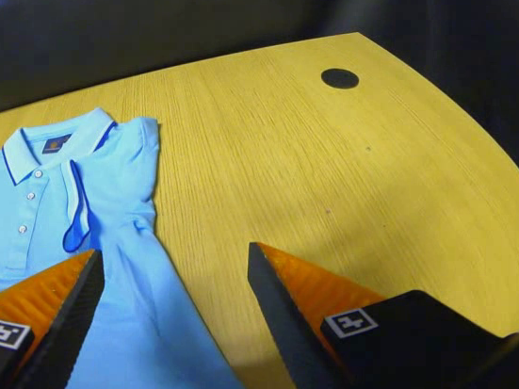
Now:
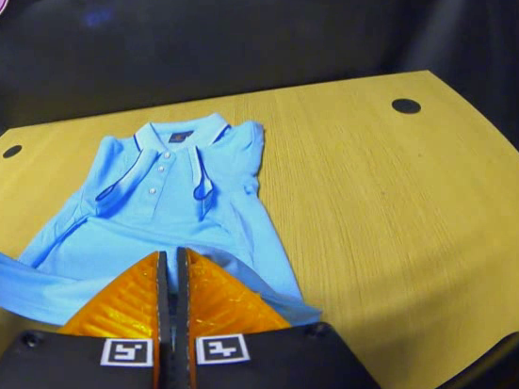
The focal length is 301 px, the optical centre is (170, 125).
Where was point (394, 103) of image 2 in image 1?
[324, 75]
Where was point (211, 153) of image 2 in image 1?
[93, 165]
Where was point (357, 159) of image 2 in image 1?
[285, 162]
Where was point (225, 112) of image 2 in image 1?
[111, 103]
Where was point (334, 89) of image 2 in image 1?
[245, 63]
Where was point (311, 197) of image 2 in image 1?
[226, 225]
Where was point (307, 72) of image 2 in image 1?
[209, 43]
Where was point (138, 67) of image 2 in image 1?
[1, 59]
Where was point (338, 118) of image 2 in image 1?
[253, 102]
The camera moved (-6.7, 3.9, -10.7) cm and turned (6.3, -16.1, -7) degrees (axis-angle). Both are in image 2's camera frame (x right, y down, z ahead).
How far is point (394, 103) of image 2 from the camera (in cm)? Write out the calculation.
Same point in image 1: (324, 75)
Lens distortion: too large to triangulate
Depth by eye ≈ 42.5 cm
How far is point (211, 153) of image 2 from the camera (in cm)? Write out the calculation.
Same point in image 1: (93, 165)
Lens distortion: too large to triangulate
Depth by eye ≈ 44.9 cm
